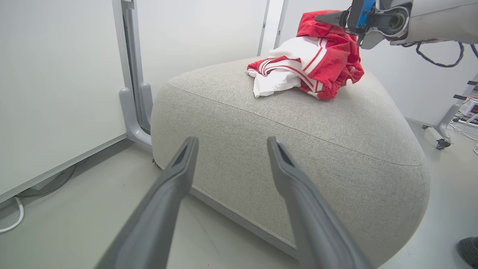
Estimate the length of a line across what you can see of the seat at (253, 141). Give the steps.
Physical size ≈ 52.1 cm
Endpoints: (151, 117), (429, 183)
Size in the image = √((429 - 151)² + (183 - 117)²) = 286 px
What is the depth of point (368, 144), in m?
0.261
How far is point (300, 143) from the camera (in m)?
0.280
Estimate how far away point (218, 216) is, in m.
0.504
